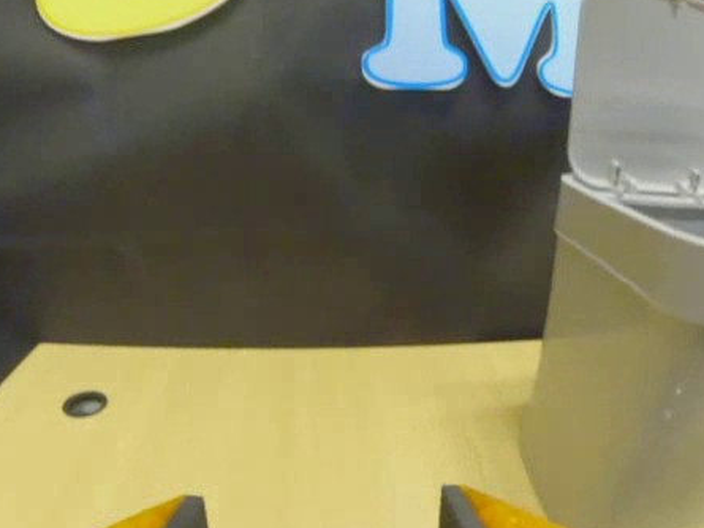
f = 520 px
1. So how far away from us is the spot at [57, 26] in this picture? In millimetres, please. Answer in JSON.
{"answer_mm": 497}
2. What distance separates the spot at [276, 70] from the camera? In millimetres, please. Answer in JSON.
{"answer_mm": 545}
3. Which of the spot at [639, 522] and the spot at [538, 158] is the camera farther from? Answer in JSON.
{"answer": "spot at [538, 158]"}
